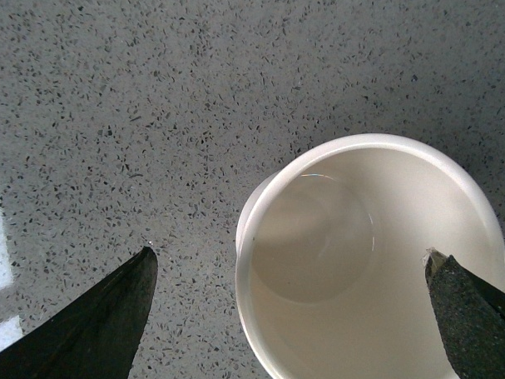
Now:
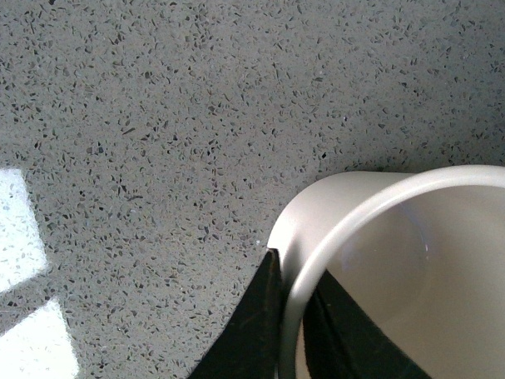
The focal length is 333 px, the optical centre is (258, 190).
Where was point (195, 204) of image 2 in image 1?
[187, 184]
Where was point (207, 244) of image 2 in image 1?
[196, 220]
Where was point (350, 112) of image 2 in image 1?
[322, 117]
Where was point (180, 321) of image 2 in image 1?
[167, 288]
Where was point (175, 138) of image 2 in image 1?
[174, 127]
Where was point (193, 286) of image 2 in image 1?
[181, 256]
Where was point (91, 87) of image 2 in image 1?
[107, 79]
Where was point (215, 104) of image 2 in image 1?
[211, 102]
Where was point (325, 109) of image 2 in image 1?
[301, 112]
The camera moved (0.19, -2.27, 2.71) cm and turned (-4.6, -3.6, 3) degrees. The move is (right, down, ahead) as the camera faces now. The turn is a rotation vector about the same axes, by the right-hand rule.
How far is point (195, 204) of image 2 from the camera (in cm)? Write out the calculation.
In image 1: (187, 184)
Lens distortion: small
With the camera's turn undone = (187, 184) rotated by (4.6, 3.6, -3) degrees = (207, 161)
Disparity in y = 161 - 204 = -43 px
Pixels from centre = 161 - 190 = -29 px
Depth = (focal length * move down - pixels from centre * move ahead) / disparity = (333 * (-2.27) - (-29) * 2.71) / (-43) = (-755.91 - (-78.59)) / (-43) = -677.32 / (-43) = 15.8 cm
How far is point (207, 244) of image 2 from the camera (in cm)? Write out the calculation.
In image 1: (196, 220)
Lens distortion: small
With the camera's turn undone = (196, 220) rotated by (4.6, 3.6, -3) degrees = (219, 196)
Disparity in y = 196 - 244 = -48 px
Pixels from centre = 196 - 190 = 6 px
Depth = (focal length * move down - pixels from centre * move ahead) / disparity = (333 * (-2.27) - 6 * 2.71) / (-48) = (-755.91 - 16.26) / (-48) = -772.17 / (-48) = 16.1 cm
